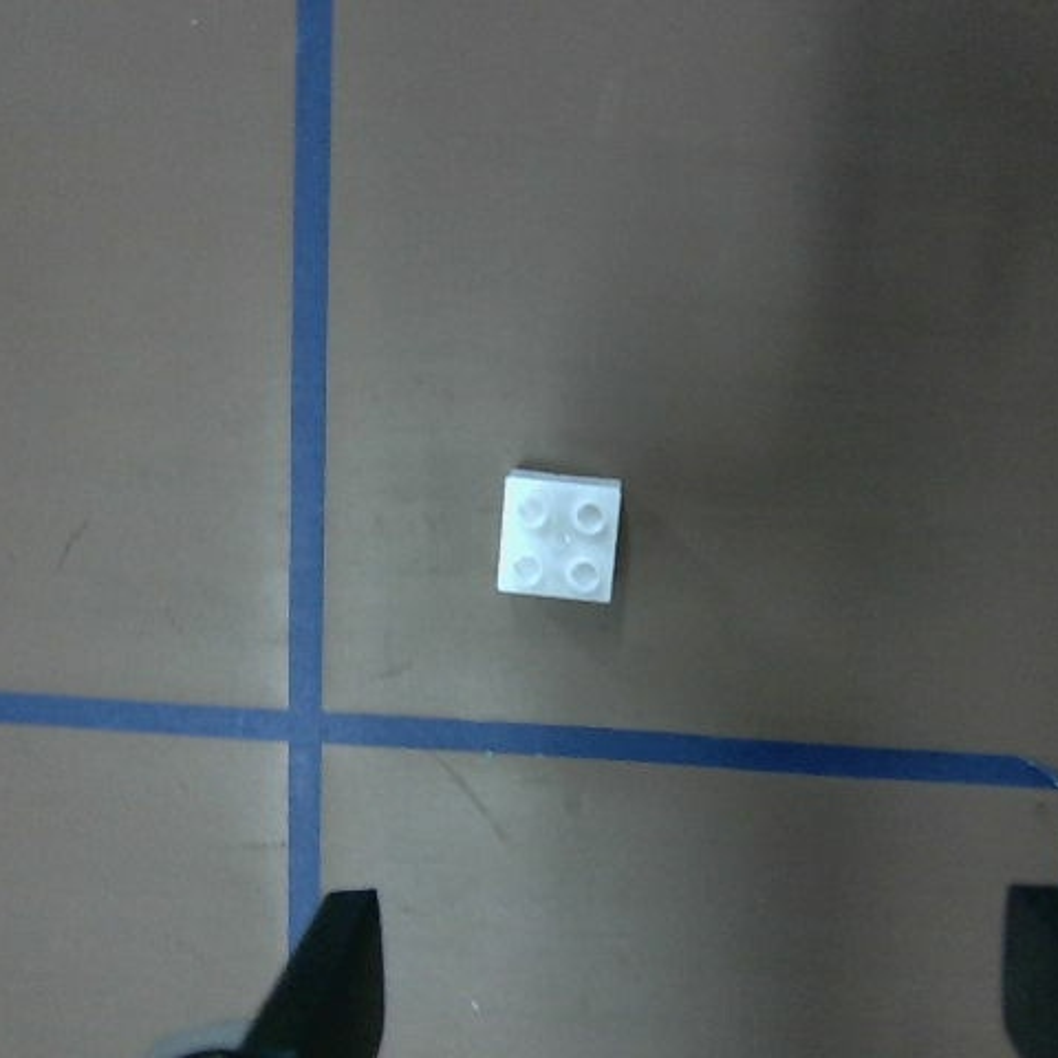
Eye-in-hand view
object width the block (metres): 0.03
